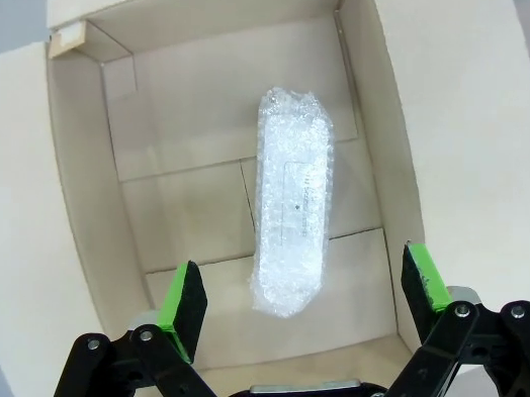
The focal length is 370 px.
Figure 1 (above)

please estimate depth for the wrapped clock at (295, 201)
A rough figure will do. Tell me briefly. Measured from the camera, the wrapped clock at (295, 201) is 27 centimetres away.
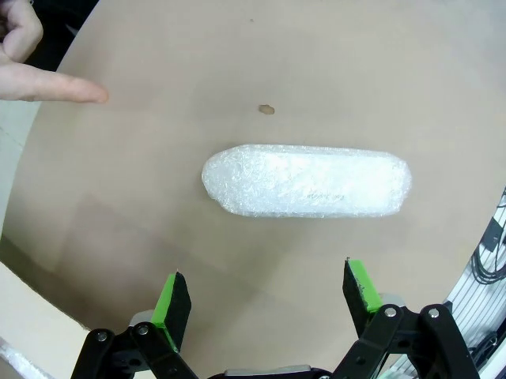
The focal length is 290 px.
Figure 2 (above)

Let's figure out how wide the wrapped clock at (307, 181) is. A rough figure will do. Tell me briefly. The wrapped clock at (307, 181) is roughly 6 centimetres across.
